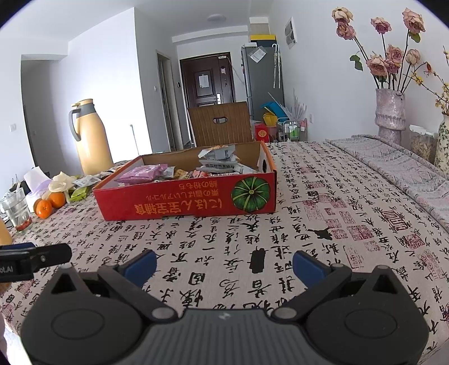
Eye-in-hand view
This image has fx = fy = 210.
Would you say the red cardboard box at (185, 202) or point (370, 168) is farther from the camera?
point (370, 168)
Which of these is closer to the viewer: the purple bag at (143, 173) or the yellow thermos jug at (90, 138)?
the purple bag
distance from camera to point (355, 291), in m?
approx. 0.071 m
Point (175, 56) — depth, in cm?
approx. 378.5 cm
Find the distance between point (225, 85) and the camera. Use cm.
approx. 430.2 cm
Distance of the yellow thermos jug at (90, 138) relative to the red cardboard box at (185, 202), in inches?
approx. 24.0 in
